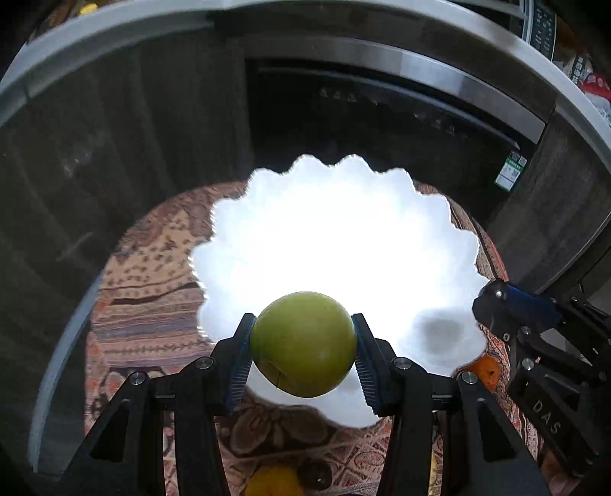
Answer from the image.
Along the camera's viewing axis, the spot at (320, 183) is 27 cm out.
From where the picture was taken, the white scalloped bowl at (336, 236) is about 28 cm away.
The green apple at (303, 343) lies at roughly 8 cm from the camera.
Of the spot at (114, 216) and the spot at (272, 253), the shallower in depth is the spot at (272, 253).
